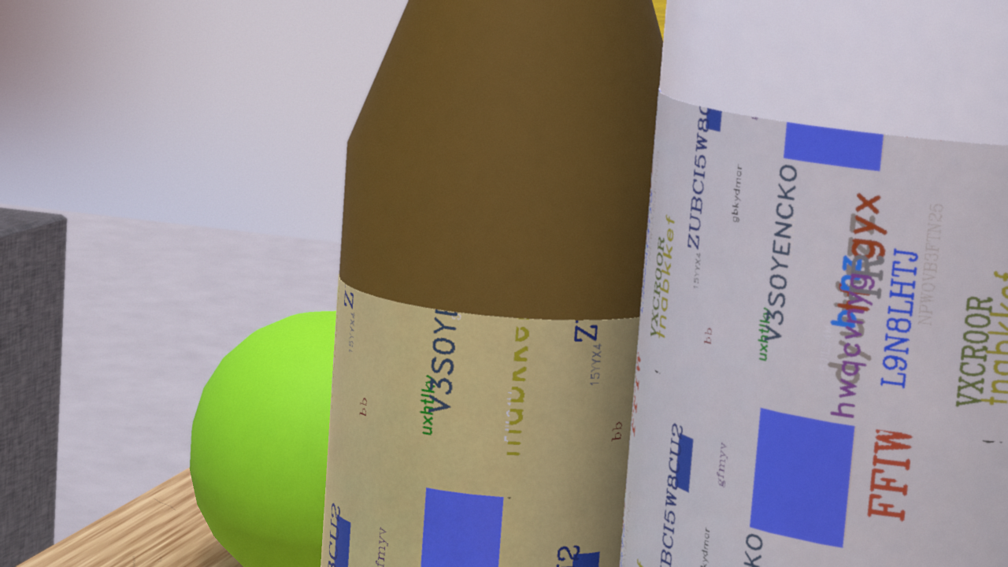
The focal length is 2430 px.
Between point [193, 364] and point [742, 210], the one more in the foreground is point [742, 210].
Comparing how far point [665, 255] and point [336, 247] are from the camera, the farther is point [336, 247].
The depth at point [962, 313] is 32.3 cm.
As far as I can tell, point [399, 444] is 39.9 cm from the camera.
As far as I can tell, point [612, 479] is 40.1 cm from the camera.
The direct distance between point [742, 210] and point [193, 364] works out to 369.0 cm.
